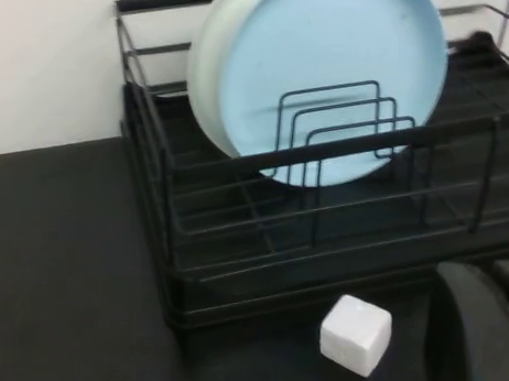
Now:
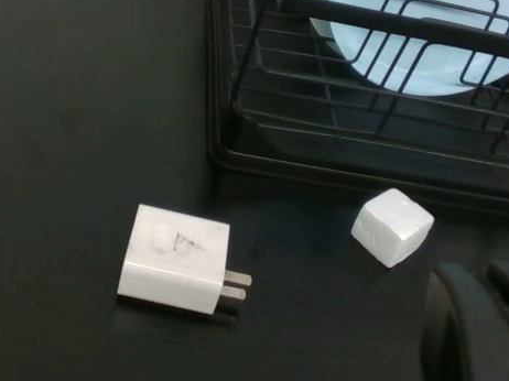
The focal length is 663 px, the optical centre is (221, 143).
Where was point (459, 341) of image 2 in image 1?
on the gripper
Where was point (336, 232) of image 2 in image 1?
[308, 354]
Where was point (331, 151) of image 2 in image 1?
[277, 276]
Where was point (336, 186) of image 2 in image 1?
[294, 307]
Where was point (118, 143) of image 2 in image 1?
[77, 344]
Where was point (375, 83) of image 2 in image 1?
[297, 185]
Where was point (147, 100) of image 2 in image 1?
[94, 285]
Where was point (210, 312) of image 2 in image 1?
out of view
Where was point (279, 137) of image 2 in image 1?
[224, 281]
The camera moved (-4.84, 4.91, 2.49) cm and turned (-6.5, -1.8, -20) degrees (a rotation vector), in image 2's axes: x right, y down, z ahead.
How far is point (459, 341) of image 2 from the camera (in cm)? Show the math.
Match in image 1: it moves with the camera, so can't triangulate
Estimated depth ≈ 9.1 cm
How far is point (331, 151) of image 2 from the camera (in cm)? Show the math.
Match in image 1: (277, 276)
Lens distortion: small
Corrected for the turn = (277, 276) rotated by (6.5, 1.8, 20) degrees = (261, 215)
Disparity in x = 261 − 331 = -70 px
Pixels from centre = 261 − 221 = 40 px
Depth = (focal length × move right − pixels from centre × move ahead) / disparity = (663 × (-4.84) − 40 × 2.49) / (-70) = (-3208.92 − 99.6) / (-70) = -3308.52 / (-70) = 47.3 cm
